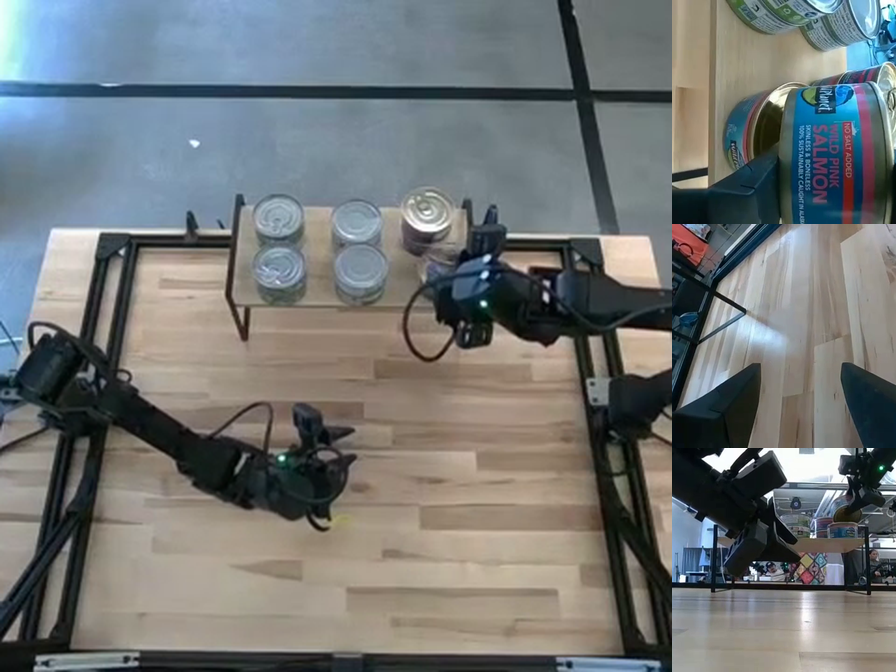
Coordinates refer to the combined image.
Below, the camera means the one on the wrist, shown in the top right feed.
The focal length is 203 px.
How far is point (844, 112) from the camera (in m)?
0.083
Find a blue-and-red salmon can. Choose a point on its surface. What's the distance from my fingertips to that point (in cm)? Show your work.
Where the fingertips would meet: pixel (831, 146), depth ≈ 10.9 cm
Blue-and-red salmon can: pixel (838, 143), depth ≈ 7.7 cm
Ahead = object depth - fingertip depth = 7.7 - 10.9 = -3.2 cm
Right of the fingertips ≈ 0.0 cm
Down from the fingertips ≈ -0.7 cm
Distance = sqrt(ahead^2 + right^2 + down^2) = sqrt((-3.2)^2 + 0.0^2 + (-0.7)^2) = 3.3 cm
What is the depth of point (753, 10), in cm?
15.4
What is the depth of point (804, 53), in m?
0.227
